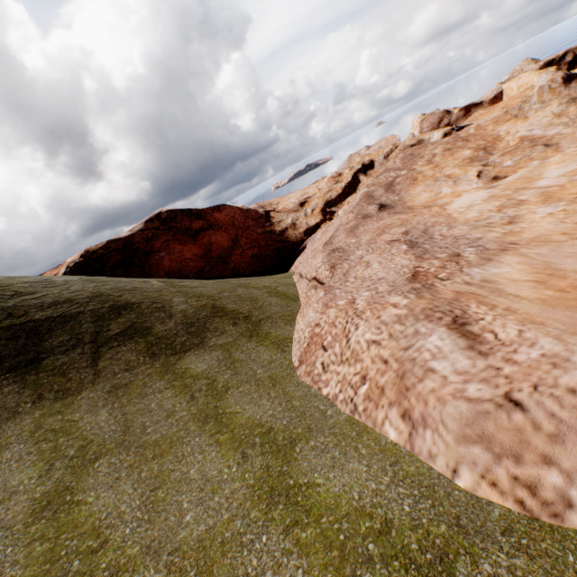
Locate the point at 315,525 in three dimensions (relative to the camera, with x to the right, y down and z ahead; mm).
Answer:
(365, 3246, 3957)

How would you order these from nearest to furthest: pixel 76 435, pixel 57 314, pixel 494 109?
1. pixel 76 435
2. pixel 57 314
3. pixel 494 109

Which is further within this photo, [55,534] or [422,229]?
[422,229]

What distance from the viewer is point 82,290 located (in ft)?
44.7

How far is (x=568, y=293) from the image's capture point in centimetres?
588

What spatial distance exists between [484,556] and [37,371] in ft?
38.7

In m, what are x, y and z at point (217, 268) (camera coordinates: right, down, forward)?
(-6.42, -1.84, 26.17)

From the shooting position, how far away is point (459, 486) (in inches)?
155

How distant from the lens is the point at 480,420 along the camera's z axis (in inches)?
166

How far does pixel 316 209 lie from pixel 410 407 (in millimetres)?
32969

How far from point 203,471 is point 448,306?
6084 millimetres

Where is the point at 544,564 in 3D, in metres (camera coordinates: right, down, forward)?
(2.64, 2.85, 2.97)

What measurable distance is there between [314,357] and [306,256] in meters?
17.1

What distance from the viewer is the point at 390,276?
29.7ft

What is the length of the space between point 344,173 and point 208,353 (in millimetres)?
40482

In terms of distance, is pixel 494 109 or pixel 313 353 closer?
pixel 313 353

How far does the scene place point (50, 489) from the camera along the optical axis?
18.9 feet

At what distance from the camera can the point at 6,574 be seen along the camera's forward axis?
14.1 ft

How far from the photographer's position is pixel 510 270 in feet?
23.5

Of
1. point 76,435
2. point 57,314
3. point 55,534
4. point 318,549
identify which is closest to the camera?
point 318,549

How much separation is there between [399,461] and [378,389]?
1.45m

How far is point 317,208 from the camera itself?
118 feet

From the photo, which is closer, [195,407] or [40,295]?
[195,407]
